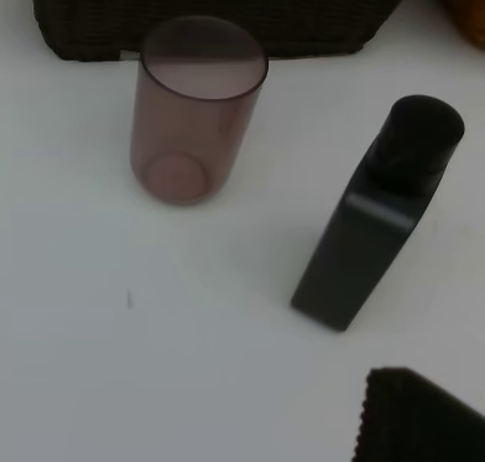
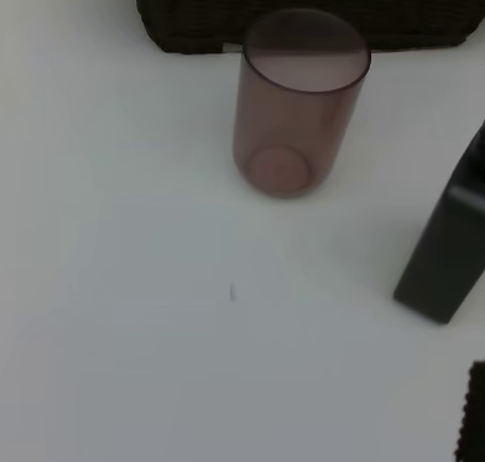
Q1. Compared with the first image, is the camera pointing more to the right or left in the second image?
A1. left

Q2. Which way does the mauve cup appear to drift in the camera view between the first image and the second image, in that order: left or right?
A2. right

